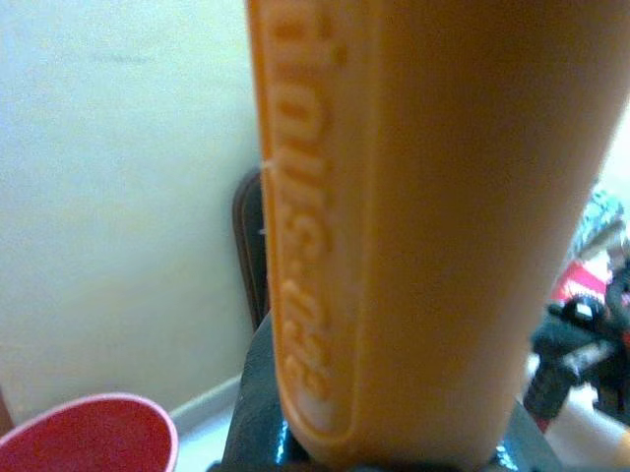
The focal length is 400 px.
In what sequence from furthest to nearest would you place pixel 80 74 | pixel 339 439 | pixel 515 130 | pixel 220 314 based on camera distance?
pixel 220 314 > pixel 80 74 > pixel 339 439 > pixel 515 130

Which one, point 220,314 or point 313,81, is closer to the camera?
point 313,81

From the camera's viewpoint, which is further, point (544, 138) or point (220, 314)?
point (220, 314)

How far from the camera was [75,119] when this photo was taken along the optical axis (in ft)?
1.840

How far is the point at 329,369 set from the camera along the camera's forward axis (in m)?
0.061

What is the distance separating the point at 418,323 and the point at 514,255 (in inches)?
0.56

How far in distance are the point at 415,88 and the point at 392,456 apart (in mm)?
55

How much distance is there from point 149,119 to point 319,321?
0.659 meters

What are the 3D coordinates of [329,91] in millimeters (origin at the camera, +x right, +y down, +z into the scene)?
(1, -16, 45)

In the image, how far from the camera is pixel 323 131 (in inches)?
1.84

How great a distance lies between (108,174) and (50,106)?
0.394 ft

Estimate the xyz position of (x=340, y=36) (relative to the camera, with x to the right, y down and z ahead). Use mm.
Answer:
(2, -21, 41)

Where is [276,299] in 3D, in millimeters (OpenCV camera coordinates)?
(-7, 11, 66)

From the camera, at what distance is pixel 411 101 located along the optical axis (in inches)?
1.62

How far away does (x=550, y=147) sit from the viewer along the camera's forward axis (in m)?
0.042

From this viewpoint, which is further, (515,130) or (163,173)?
(163,173)

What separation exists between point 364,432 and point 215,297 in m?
0.848

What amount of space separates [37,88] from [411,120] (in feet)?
2.088

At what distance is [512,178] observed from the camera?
0.141ft

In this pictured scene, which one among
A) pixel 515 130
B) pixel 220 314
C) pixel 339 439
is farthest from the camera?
pixel 220 314

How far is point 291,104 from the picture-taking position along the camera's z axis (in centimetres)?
4.8

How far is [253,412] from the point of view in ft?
0.230

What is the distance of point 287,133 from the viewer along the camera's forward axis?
5.0 centimetres
